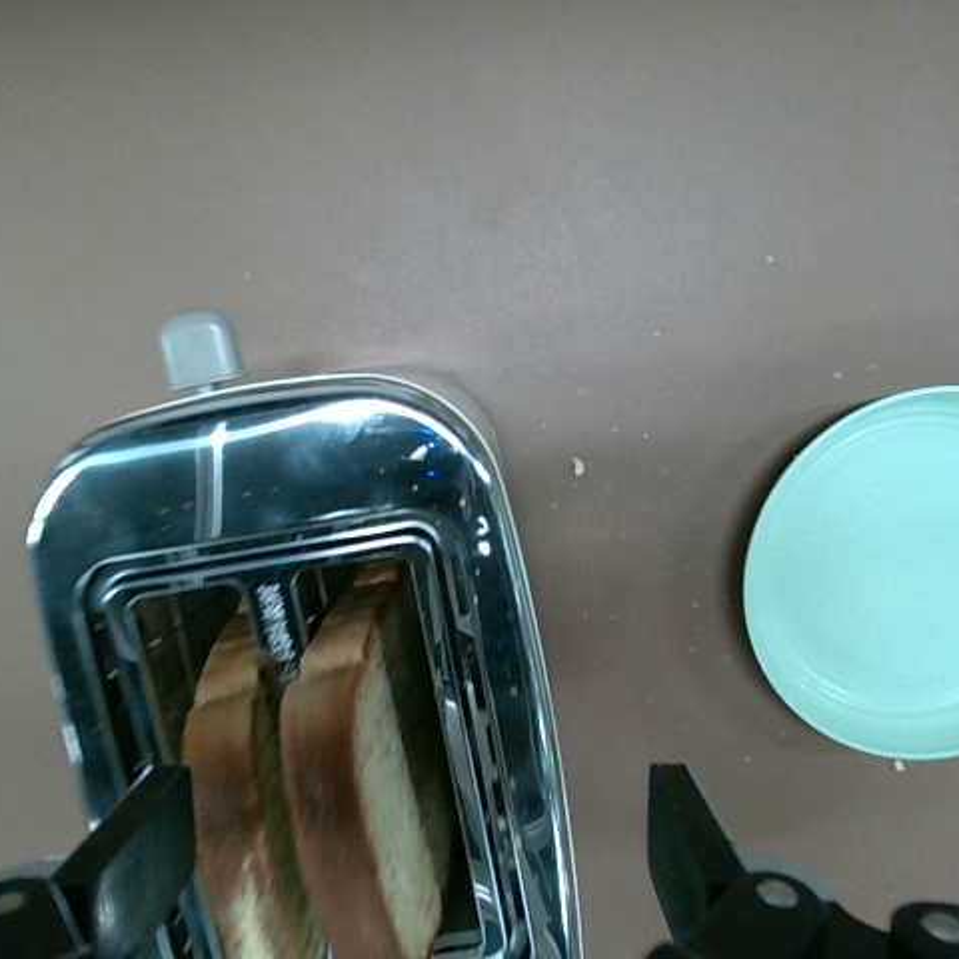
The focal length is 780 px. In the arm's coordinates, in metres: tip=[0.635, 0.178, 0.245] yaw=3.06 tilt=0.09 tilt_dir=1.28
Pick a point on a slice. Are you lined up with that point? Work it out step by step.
Slice: pixel (366, 764)
Spot straight below the gripper: (443, 647)
Error right in the picture ≈ -0.019 m
Error up in the picture ≈ -0.020 m
Picture right, in the arm's axes = (cos(yaw), sin(yaw)) = (cos(3.06), sin(3.06)) = (-0.997, 0.082)
Picture up, in the arm's axes = (-sin(yaw), cos(yaw)) = (-0.082, -0.997)
Move = error right * picture right + error up * picture up = -0.019 * (-0.997, 0.082) + (-0.020) * (-0.082, -0.997) = (0.021, 0.018) m
New position = tip + move = (0.635, 0.178) + (0.021, 0.018) = (0.656, 0.196) m
Length of the move = sqrt(0.021^2 + 0.018^2) = 0.028 m
Lined up (within 0.02 m)? 0.028 >= 0.02, so no
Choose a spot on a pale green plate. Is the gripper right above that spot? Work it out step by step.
Pale green plate: pixel (926, 564)
Spot straight below the gripper: (443, 647)
Error right in the picture ≈ 0.249 m
Error up in the picture ≈ -0.029 m (measured parallel to the ground, though from here the point appears above the landing spot)
Picture right, in the arm's axes = (cos(yaw), sin(yaw)) = (cos(3.06), sin(3.06)) = (-0.997, 0.082)
Picture up, in the arm's axes = (-sin(yaw), cos(yaw)) = (-0.082, -0.997)
Move = error right * picture right + error up * picture up = 0.249 * (-0.997, 0.082) + (-0.029) * (-0.082, -0.997) = (-0.246, 0.049) m
New position = tip + move = (0.635, 0.178) + (-0.246, 0.049) = (0.389, 0.227) m
Length of the move = sqrt((-0.246)^2 + 0.049^2) = 0.251 m
Lined up (within 0.02 m)? 0.251 >= 0.02, so no
